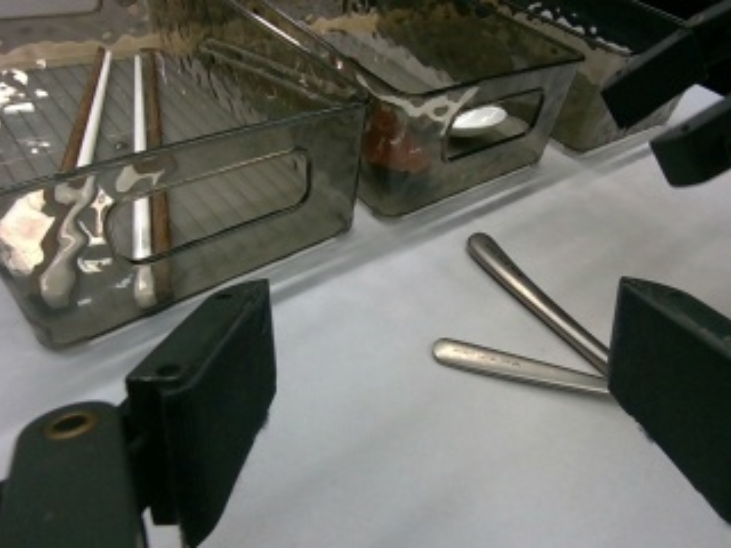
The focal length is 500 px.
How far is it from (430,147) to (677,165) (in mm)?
122

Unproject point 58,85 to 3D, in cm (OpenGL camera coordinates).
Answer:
(-20.2, 12.5, -34.3)

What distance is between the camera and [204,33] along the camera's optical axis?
331mm

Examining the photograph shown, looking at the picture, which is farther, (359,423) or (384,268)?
(384,268)

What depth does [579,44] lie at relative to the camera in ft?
1.06

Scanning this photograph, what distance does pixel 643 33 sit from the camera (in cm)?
42.2

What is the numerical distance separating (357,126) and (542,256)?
0.428 ft

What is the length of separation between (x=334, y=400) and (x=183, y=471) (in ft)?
0.44

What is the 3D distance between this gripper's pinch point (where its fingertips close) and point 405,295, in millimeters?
131

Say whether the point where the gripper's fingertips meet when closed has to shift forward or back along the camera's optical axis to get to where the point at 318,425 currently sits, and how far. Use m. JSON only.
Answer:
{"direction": "forward", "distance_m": 0.078}

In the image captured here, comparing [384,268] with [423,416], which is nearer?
[423,416]

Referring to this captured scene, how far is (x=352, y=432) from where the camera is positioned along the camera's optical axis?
18.9cm

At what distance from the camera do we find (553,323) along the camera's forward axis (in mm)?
235

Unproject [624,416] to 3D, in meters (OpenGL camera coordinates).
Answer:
(0.112, -0.062, -0.206)

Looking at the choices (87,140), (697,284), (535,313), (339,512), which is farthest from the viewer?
(87,140)

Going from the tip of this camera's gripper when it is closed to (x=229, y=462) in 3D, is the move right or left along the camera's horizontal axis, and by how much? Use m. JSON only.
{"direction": "left", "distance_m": 0.039}

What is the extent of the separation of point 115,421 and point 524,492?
15.8 cm

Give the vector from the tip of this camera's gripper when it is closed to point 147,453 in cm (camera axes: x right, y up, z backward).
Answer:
(-4.7, -1.6, 4.6)

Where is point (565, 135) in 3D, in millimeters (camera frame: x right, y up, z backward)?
(150, 104, -361)

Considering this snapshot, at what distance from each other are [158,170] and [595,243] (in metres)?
0.24

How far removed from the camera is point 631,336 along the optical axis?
8.9 cm

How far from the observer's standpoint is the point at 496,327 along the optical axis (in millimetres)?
235

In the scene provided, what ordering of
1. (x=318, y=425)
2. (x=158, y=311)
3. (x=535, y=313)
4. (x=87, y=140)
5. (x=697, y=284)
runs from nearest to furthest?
1. (x=318, y=425)
2. (x=158, y=311)
3. (x=535, y=313)
4. (x=697, y=284)
5. (x=87, y=140)

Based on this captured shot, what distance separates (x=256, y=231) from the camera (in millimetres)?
225

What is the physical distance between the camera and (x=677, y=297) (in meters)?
0.08

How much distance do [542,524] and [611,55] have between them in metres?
0.29

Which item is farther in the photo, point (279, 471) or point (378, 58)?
point (378, 58)
